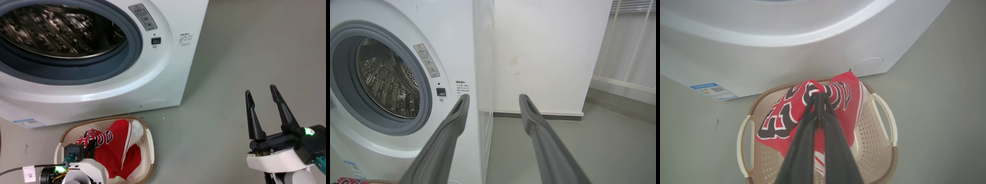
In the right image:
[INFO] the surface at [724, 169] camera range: 36 centimeters
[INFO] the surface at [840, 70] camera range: 38 centimeters
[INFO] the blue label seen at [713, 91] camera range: 35 centimeters
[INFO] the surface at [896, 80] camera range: 49 centimeters
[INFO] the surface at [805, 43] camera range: 26 centimeters
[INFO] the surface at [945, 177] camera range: 35 centimeters
